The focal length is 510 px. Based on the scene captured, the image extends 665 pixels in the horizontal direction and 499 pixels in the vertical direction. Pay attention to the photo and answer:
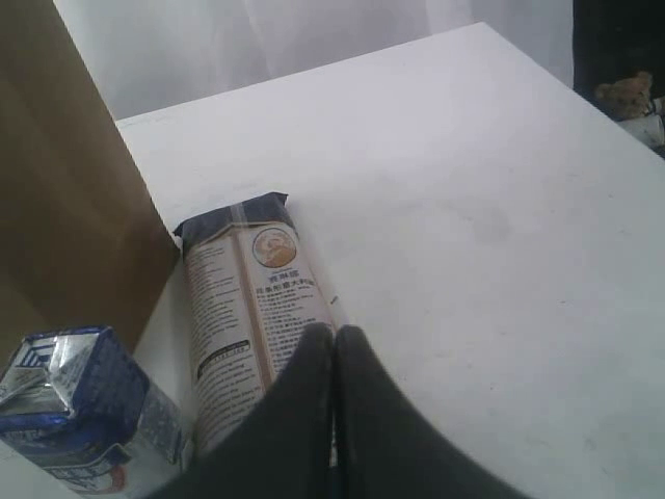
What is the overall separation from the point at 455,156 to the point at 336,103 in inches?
7.66

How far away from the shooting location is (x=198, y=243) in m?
0.393

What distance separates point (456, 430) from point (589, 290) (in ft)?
0.398

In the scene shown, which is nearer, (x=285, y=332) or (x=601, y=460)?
(x=601, y=460)

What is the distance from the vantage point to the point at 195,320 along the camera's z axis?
334mm

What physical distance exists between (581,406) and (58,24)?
349mm

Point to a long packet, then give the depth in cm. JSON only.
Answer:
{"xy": [233, 338], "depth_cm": 30.4}

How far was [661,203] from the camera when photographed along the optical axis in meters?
0.350

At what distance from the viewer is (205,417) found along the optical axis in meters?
0.276

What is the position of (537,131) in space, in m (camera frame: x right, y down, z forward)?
(0.180, -0.084, 0.451)

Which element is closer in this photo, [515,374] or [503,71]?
[515,374]

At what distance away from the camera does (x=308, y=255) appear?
394 mm

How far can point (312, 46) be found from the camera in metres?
0.737

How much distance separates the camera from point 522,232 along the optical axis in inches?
14.13

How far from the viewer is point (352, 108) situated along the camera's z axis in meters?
0.573

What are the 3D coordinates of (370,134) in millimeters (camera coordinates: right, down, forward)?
(39, -93, 517)

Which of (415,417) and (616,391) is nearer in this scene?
(415,417)

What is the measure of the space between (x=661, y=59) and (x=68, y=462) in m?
1.712
